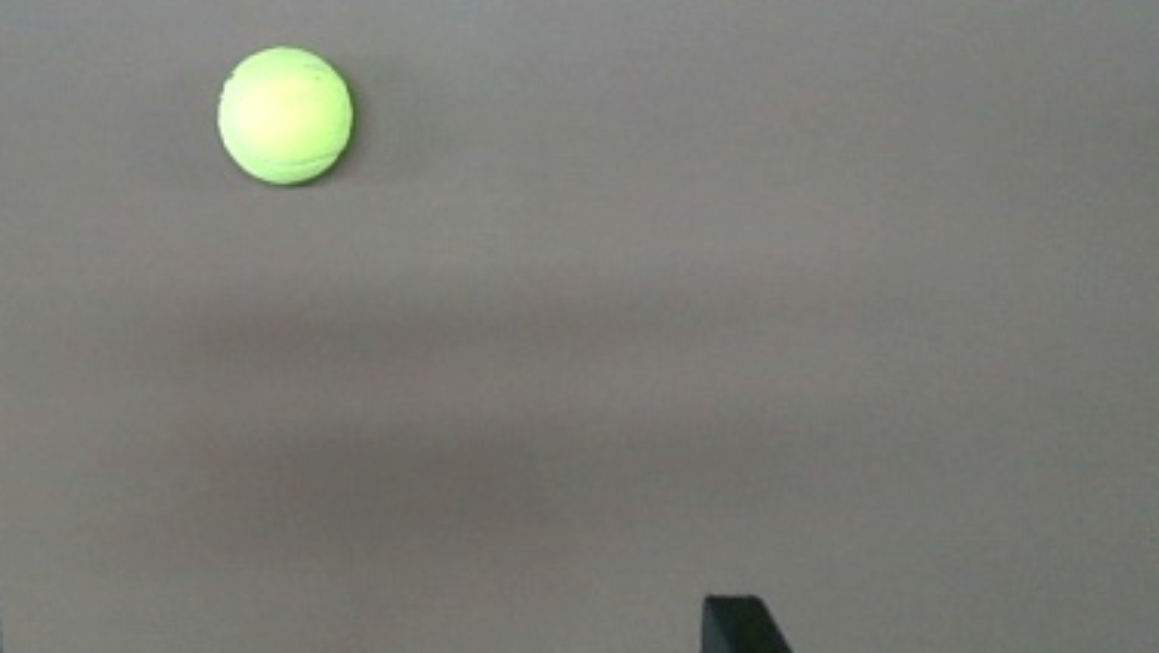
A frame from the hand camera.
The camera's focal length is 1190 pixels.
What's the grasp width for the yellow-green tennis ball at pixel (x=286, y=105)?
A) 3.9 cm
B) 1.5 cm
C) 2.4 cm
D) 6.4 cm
D)
